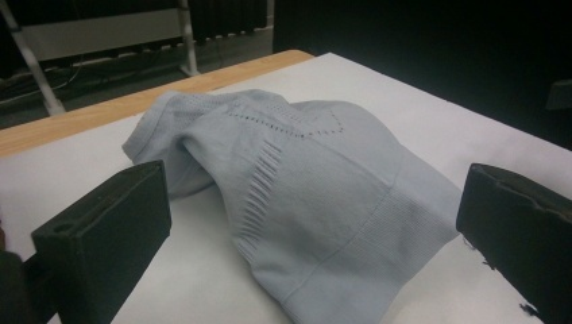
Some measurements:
Between the spot at pixel (158, 116) and the garment located at (317, 182), the one closer to the camera is the garment located at (317, 182).
The picture puts the spot at pixel (288, 41) at a depth of 59.1 inches.
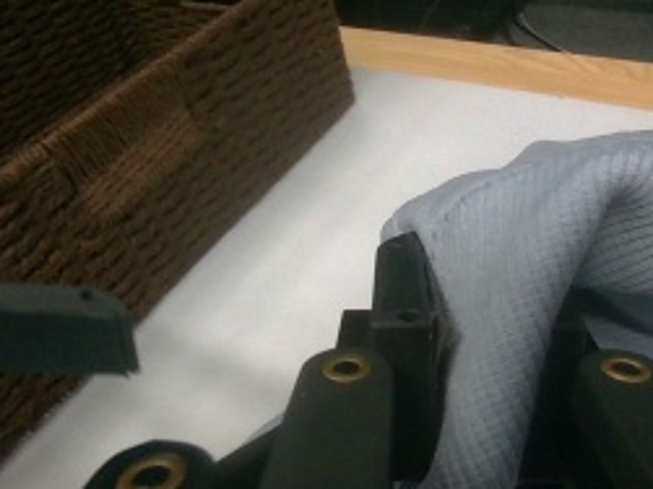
Between the spot at pixel (269, 11) and the spot at pixel (29, 313), the one closer to the camera is the spot at pixel (29, 313).
The picture puts the spot at pixel (625, 126) at a depth of 14.4 inches.
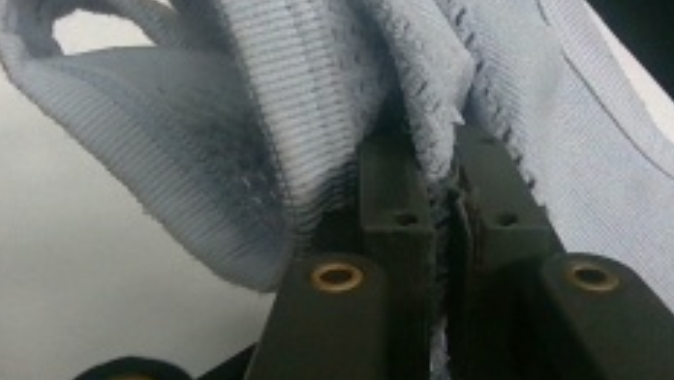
Between the cloth located at (335, 27) and the spot at pixel (45, 352), the one closer to the camera is the cloth located at (335, 27).
The picture puts the spot at pixel (594, 100) at a depth of 5.9 inches.
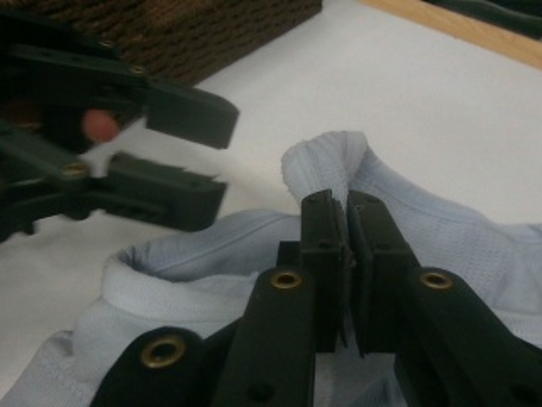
Between the spot at pixel (331, 295) and the pale blue shirt located at (486, 246), the one closer to the camera is the spot at pixel (331, 295).
The picture puts the spot at pixel (114, 304) at a depth of 5.2 inches.
